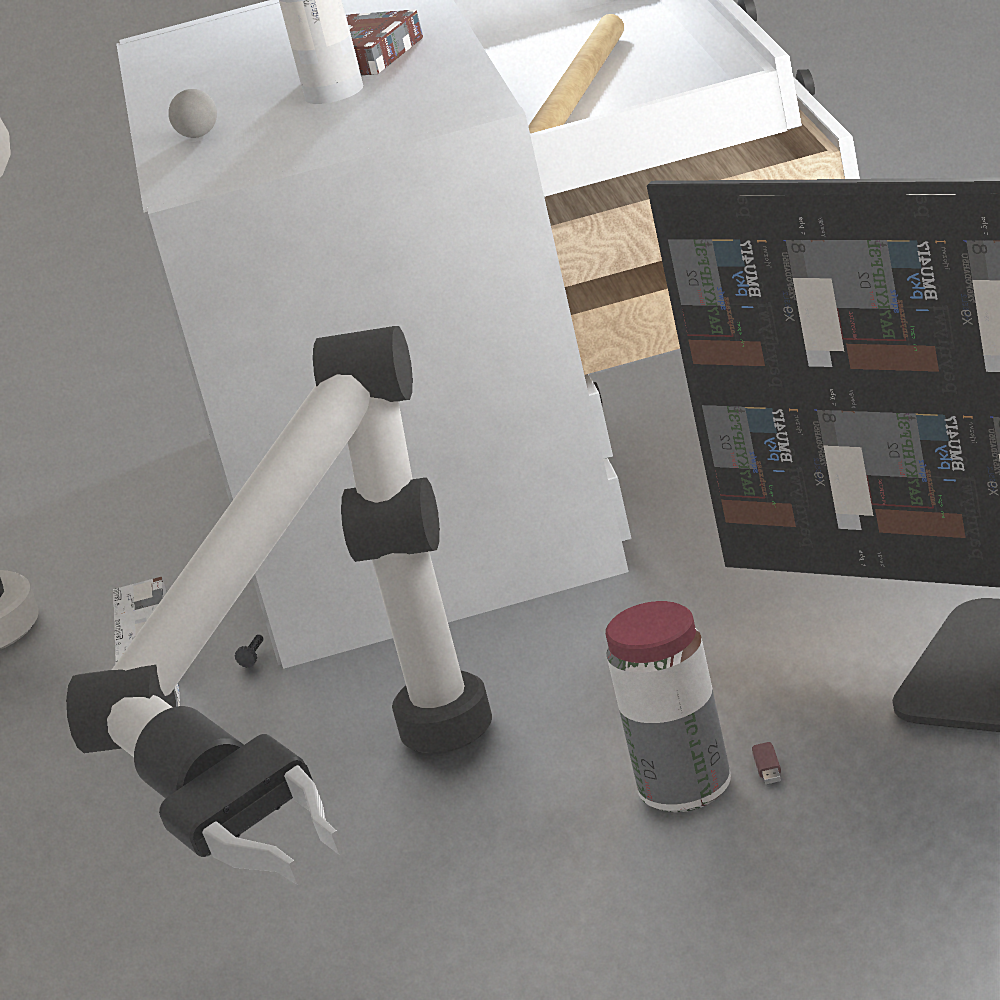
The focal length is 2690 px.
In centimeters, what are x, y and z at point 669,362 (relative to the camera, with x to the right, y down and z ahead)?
(16.9, -13.7, 268.6)

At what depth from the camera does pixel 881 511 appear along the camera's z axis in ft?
6.66

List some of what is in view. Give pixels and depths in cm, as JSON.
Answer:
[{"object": "USB stick", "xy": [767, 762], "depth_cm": 199.6}, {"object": "bolt", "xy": [248, 652], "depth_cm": 230.8}]

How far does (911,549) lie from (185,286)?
610mm

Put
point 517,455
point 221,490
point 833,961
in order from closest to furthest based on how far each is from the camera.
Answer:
point 833,961
point 517,455
point 221,490

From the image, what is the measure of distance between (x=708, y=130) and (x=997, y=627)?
467mm

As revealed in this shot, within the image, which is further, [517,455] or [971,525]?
[517,455]

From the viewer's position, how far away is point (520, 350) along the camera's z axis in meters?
2.22

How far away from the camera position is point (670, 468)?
2.48 m

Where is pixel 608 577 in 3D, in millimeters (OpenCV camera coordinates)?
(94, 67, 2319)

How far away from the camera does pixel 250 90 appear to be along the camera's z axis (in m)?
2.35

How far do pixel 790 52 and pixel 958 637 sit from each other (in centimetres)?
152.1

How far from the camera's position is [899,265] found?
75.44 inches

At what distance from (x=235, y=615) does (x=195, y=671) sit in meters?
0.09

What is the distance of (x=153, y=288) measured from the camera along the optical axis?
3.19 m

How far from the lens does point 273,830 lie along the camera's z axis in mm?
2078

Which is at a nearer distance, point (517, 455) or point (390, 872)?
point (390, 872)

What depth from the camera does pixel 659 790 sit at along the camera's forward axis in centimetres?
196.7
